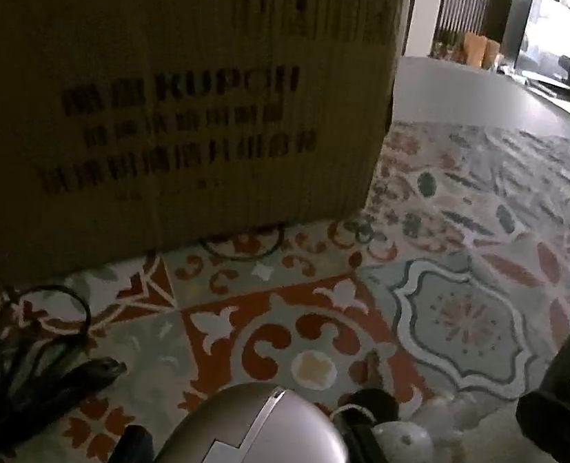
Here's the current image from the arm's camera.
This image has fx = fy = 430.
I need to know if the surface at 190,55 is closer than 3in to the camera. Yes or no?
No.

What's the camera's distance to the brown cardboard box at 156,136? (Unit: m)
0.174m.

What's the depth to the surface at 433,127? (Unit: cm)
42.6cm.

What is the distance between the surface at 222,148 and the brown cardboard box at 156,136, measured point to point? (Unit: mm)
32mm.

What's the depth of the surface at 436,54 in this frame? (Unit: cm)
254.8cm.

